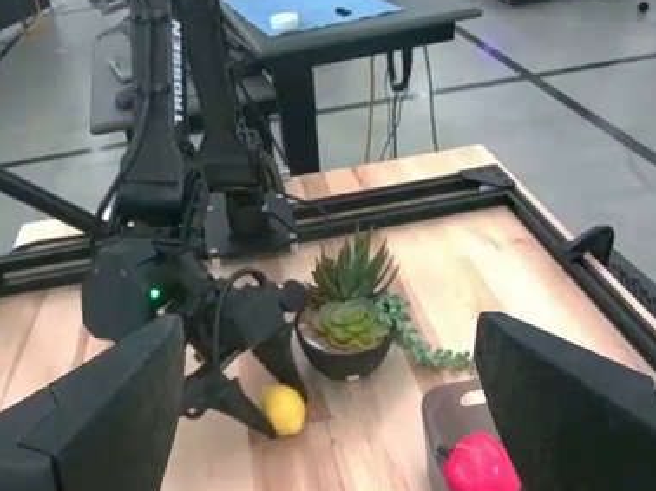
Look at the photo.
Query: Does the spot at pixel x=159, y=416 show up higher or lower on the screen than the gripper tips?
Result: lower
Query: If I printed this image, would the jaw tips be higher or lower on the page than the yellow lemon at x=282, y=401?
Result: higher
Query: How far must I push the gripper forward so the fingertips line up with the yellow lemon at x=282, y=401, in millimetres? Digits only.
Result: 343
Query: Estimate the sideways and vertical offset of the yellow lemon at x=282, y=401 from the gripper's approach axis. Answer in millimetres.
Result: left by 7 / down by 271
